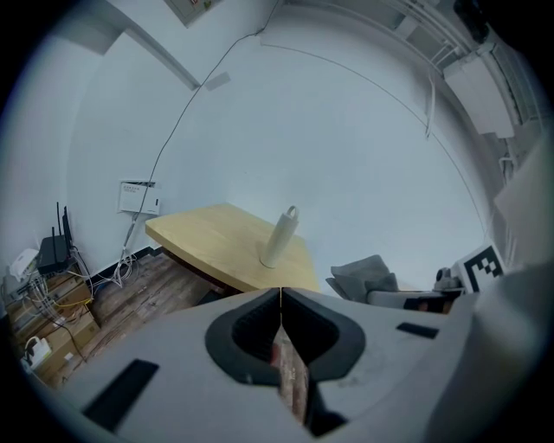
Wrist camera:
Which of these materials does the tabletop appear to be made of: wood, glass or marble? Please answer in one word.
Wood
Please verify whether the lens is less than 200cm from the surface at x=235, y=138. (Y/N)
Y
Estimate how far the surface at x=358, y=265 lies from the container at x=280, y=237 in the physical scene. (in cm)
24.2cm
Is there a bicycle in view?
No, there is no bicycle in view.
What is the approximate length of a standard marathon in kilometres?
A standard marathon is approximately 42.2 kilometres long.
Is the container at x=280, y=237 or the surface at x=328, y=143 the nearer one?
The container at x=280, y=237
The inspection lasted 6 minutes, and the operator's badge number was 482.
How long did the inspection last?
The inspection lasted 6 minutes.
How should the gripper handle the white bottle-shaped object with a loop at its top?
It should grasp the body gently and keep the object upright while lifting it.
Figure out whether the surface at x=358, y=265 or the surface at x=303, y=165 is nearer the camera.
The surface at x=358, y=265
